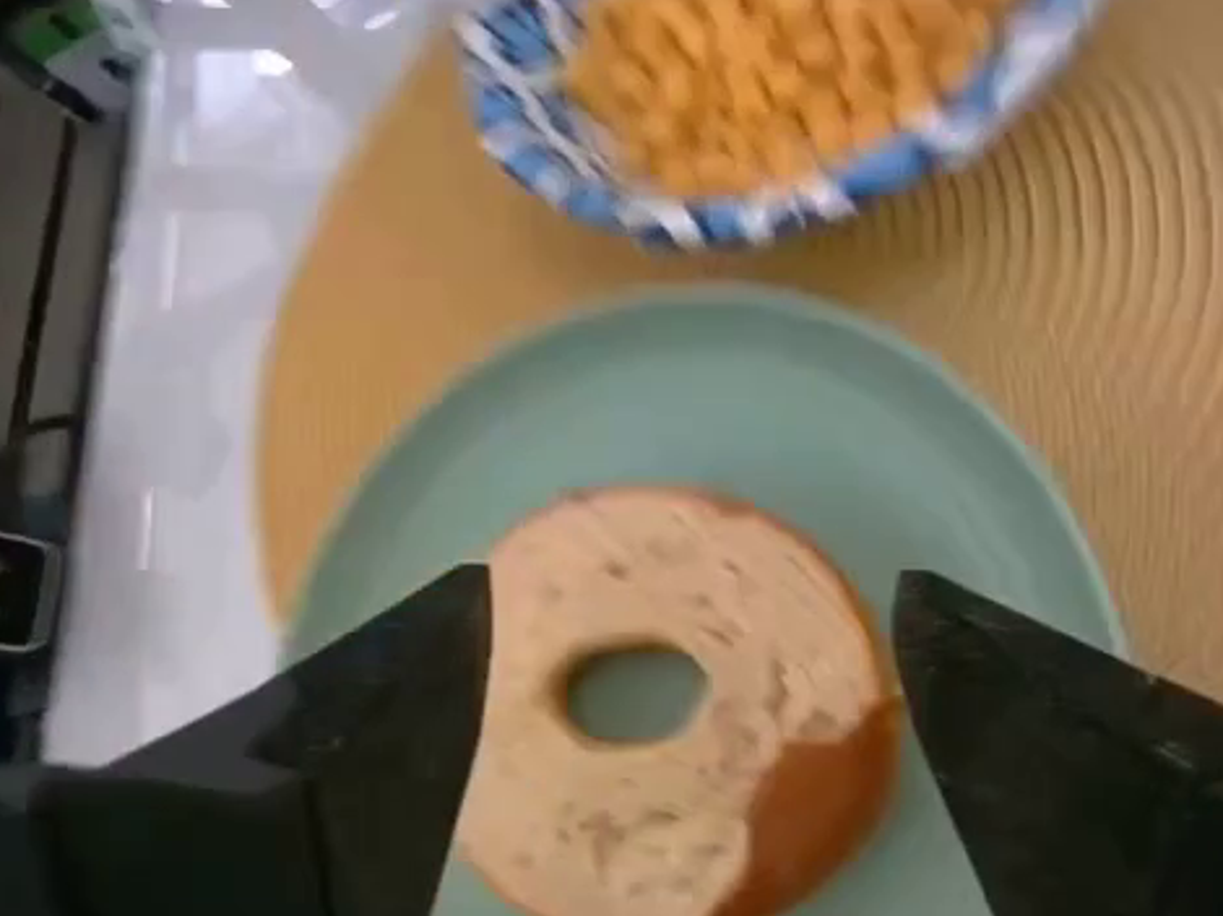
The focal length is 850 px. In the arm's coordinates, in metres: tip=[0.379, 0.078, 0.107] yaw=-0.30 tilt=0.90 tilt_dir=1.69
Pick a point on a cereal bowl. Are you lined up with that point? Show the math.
Cereal bowl: at (532, 126)
Going straight down, the gripper lands at: (825, 685)
Offset right in the picture: about -0.067 m
Offset up in the picture: about 0.162 m
Picture right, in the arm's axes = (cos(yaw), sin(yaw)) = (cos(-0.30), sin(-0.30)) = (0.955, -0.296)
Picture up, in the arm's axes = (-sin(yaw), cos(yaw)) = (0.296, 0.955)
Move = offset right * picture right + offset up * picture up = -0.067 * (0.955, -0.296) + 0.162 * (0.296, 0.955) = (-0.016, 0.175) m
Target = tip + move = (0.379, 0.078) + (-0.016, 0.175) = (0.363, 0.253) m
Distance to move = sqrt((-0.016)^2 + 0.175^2) = 0.176 m
Lined up (within 0.02 m)? 0.176 >= 0.02, so no
